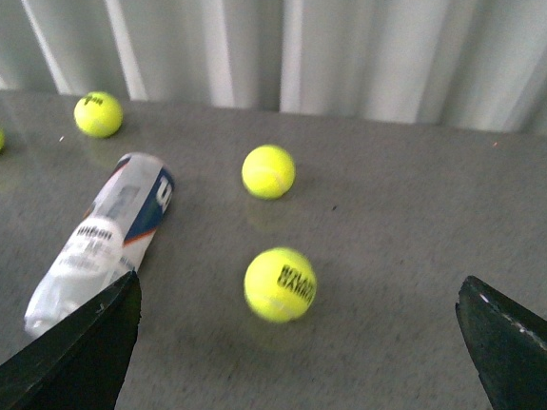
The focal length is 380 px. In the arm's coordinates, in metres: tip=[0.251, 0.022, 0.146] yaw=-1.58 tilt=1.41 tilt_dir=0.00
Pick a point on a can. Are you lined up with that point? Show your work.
Can: at (102, 238)
Going straight down, the gripper lands: below the picture
Offset right in the picture ≈ -0.168 m
Offset up in the picture ≈ 0.188 m
Picture right, in the arm's axes = (cos(yaw), sin(yaw)) = (cos(-1.58), sin(-1.58)) = (-0.009, -1.000)
Picture up, in the arm's axes = (-sin(yaw), cos(yaw)) = (1.000, -0.009)
Move = offset right × picture right + offset up × picture up = -0.168 × (-0.009, -1.000) + 0.188 × (1.000, -0.009) = (0.190, 0.166) m
New position = tip + move = (0.251, 0.022) + (0.190, 0.166) = (0.441, 0.188) m
Distance to move = √(0.190² + 0.166²) = 0.252 m
Lined up (within 0.02 m)? 0.252 ≥ 0.02, so no
